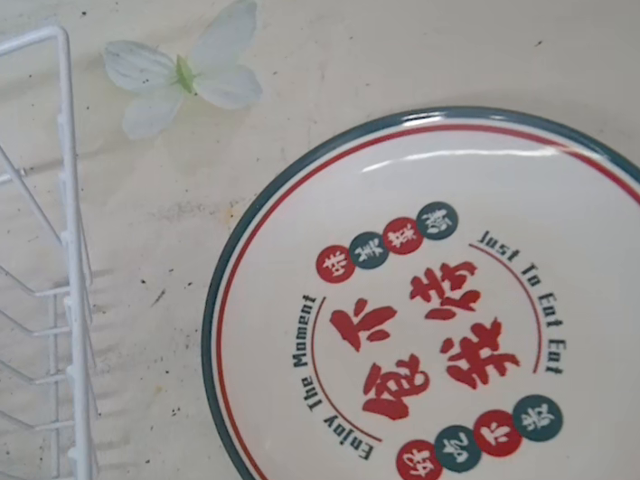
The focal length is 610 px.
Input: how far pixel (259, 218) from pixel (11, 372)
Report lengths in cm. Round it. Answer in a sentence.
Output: The segment joining pixel (259, 218) and pixel (11, 372) has a length of 16 cm.
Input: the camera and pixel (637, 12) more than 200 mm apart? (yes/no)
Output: Yes
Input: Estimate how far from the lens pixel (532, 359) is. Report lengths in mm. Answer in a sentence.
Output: The range from the camera to pixel (532, 359) is 266 mm.
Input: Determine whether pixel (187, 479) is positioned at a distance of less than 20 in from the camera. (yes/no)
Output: Yes
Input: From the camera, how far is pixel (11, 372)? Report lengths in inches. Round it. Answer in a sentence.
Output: Pixel (11, 372) appears at a camera distance of 12 in.
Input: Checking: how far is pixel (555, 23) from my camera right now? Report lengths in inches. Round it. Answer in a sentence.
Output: The distance between the lens and pixel (555, 23) is 15 in.
